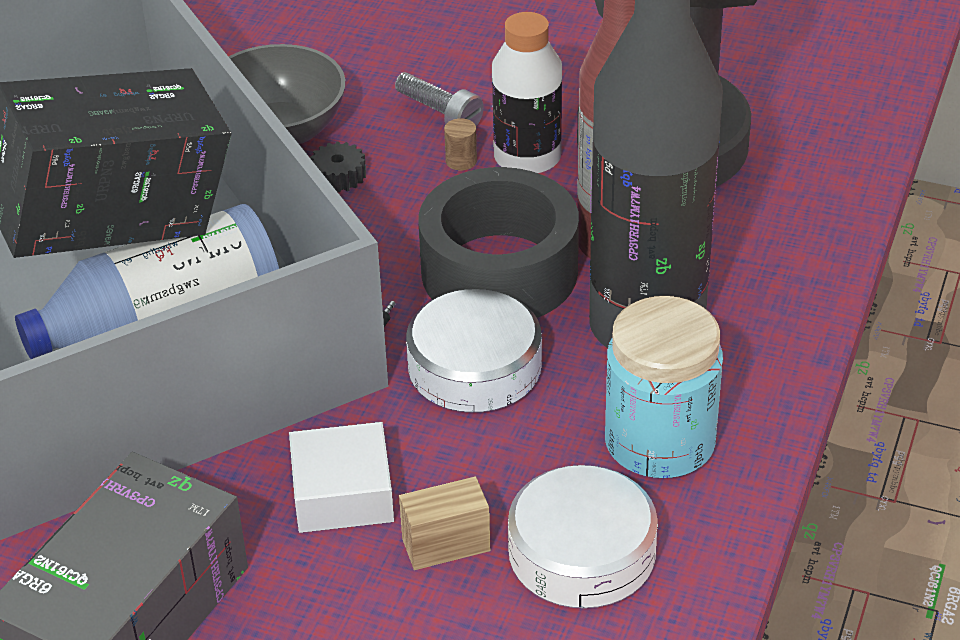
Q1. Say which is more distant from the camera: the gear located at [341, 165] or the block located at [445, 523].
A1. the gear

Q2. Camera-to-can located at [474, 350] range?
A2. 121.9 centimeters

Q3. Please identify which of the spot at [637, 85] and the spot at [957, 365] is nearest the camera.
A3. the spot at [637, 85]

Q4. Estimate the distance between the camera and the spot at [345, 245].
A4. 116.4 centimeters

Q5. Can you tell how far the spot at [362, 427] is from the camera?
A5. 117.9 centimeters

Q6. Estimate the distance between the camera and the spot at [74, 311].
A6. 122.4 centimeters

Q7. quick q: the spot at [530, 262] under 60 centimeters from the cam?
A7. no

